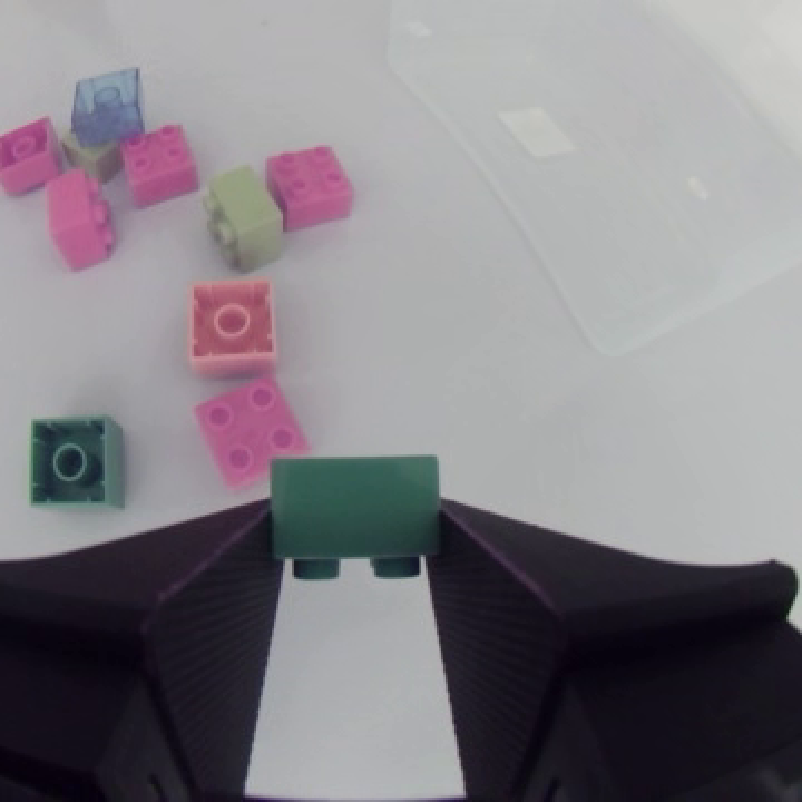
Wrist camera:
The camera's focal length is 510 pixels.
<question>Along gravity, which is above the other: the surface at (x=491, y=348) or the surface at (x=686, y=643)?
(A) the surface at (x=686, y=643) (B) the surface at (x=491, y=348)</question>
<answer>(A)</answer>
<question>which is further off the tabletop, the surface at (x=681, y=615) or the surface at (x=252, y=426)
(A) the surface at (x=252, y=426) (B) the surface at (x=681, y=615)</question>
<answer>(B)</answer>
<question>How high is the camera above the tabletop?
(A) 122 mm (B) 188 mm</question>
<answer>(B)</answer>
